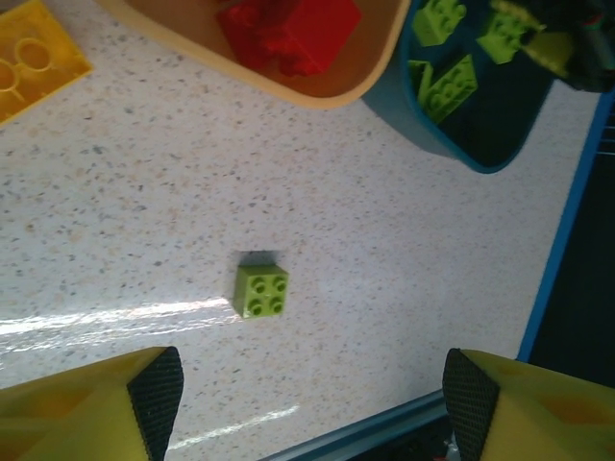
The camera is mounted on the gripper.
[INFO] gripper lateral delta to the yellow lego at [41, 61]: 0.12 m to the left
[INFO] the yellow lego at [41, 61] observed depth: 0.16 m
[INFO] up/down move to align with the yellow lego at [41, 61] (tool frame): 0.06 m up
